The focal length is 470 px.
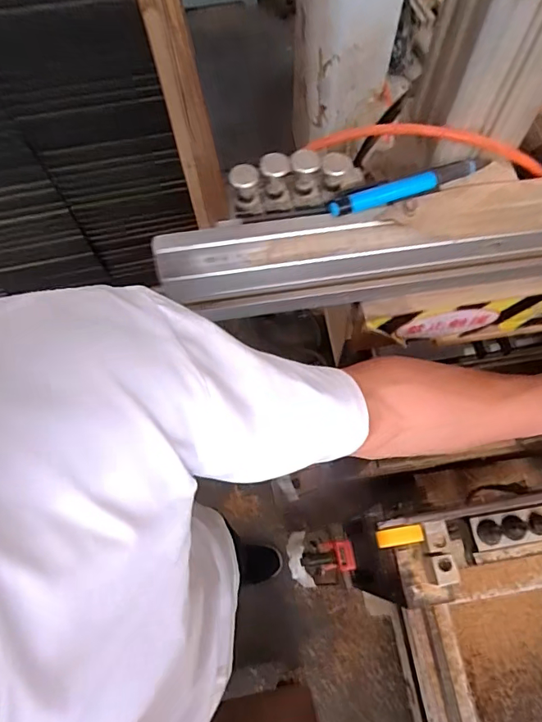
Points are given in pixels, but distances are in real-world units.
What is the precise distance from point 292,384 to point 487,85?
21.7cm

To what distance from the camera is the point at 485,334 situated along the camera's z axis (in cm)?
50.0

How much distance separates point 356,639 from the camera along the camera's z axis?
4.419 ft

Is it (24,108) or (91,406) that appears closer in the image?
(91,406)

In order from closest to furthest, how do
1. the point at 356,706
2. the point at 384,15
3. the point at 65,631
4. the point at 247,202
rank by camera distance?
the point at 65,631, the point at 247,202, the point at 384,15, the point at 356,706

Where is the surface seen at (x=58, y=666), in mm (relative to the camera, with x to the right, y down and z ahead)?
(-80, 116, 183)

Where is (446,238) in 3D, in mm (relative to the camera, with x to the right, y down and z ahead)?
(123, -85, 328)

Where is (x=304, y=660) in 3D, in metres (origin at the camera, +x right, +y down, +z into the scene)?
(0.095, 0.832, 1.322)

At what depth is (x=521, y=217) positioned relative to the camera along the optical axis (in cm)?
32.7

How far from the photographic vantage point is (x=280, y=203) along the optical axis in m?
0.330

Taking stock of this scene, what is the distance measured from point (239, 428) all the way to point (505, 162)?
27.0cm

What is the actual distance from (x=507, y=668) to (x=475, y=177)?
1477 millimetres

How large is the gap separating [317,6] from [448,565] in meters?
0.812

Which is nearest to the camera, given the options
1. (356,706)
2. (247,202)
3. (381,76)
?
(247,202)

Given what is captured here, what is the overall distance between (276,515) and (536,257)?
1.247 meters

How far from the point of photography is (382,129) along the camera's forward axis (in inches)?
12.24

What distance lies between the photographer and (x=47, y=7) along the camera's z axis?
0.479 meters

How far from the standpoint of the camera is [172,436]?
227 mm

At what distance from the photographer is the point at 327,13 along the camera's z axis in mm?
733

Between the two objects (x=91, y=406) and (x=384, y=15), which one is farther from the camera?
(x=384, y=15)

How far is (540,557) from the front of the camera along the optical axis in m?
1.313

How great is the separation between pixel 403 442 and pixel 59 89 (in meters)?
0.555
